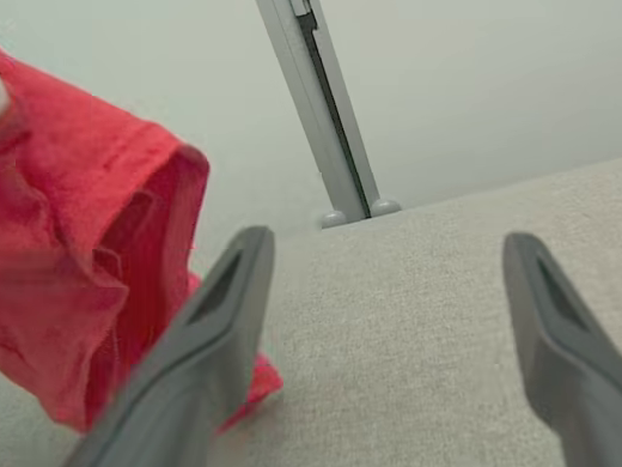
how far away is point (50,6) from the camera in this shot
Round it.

28 in.

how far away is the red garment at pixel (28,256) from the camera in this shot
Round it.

7 in.

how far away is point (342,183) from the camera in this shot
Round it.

30 in.

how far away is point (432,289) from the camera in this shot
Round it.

13 in.

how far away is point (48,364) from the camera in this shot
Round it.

8 in.

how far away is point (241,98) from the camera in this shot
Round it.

28 in.

